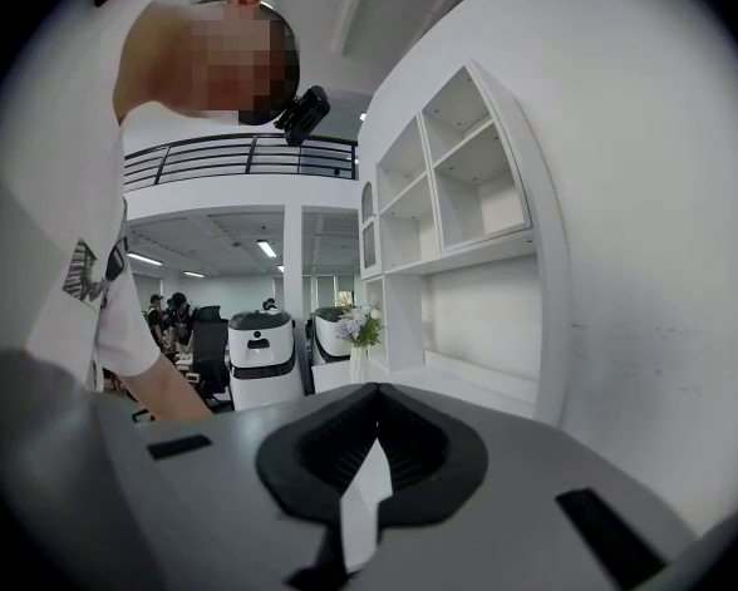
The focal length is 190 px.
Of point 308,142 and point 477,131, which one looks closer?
point 477,131

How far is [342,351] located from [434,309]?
88.8 centimetres

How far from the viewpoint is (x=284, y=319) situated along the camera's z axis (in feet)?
4.912

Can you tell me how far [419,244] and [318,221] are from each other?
7.498 feet

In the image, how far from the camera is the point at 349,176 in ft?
8.183

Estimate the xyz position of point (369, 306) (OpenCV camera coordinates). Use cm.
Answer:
(0.2, 3.9, 65.3)

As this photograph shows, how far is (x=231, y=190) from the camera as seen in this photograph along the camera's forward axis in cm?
188.0

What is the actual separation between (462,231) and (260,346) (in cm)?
149.4

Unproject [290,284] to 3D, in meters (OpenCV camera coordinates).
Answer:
(-0.910, -0.129, 2.120)

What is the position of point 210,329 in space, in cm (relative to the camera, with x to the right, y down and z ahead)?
(-157.2, 33.7, 157.0)

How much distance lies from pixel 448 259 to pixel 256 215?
315.2 cm

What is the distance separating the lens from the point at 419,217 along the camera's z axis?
37.95 inches

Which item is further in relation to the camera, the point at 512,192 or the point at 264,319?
the point at 264,319

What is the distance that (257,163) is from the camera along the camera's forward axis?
2.098 meters

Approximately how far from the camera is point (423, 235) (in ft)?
3.234

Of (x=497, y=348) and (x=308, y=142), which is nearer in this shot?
(x=497, y=348)

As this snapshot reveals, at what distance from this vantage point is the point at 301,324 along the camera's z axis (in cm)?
212.4

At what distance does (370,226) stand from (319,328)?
1006 mm

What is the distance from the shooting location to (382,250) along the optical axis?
92.5 cm

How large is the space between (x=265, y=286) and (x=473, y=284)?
5965mm

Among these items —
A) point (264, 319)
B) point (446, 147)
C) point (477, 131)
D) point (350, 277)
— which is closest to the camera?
point (477, 131)

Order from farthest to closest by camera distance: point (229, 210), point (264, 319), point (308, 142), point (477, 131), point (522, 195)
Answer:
point (308, 142), point (229, 210), point (264, 319), point (477, 131), point (522, 195)

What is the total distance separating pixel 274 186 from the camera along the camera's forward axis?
6.658 ft
